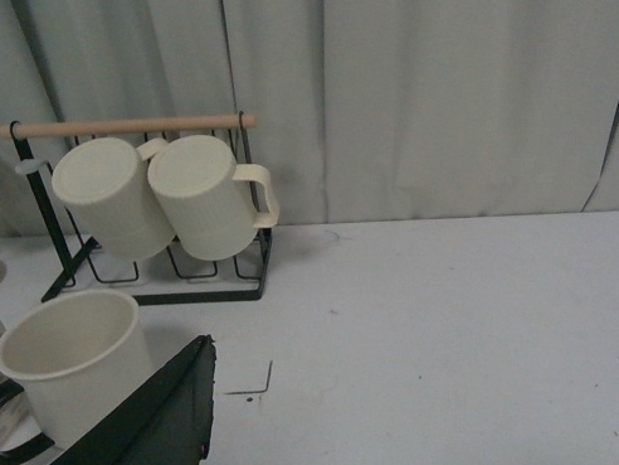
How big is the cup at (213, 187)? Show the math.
Physical span: about 11.6 cm
Edges: (186, 137), (246, 246)
Span in pixels = sqrt((246 - 186)^2 + (246 - 137)^2) = 124 px
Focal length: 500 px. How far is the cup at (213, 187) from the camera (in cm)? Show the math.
Distance = focal length * physical span / span in pixels = 500 * 11.6 / 124 = 46.8 cm
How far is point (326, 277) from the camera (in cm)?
55.3
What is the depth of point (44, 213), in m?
0.51
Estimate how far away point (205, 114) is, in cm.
54.0
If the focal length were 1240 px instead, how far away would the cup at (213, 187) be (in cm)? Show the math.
Distance = focal length * physical span / span in pixels = 1240 * 11.6 / 124 = 116.0 cm
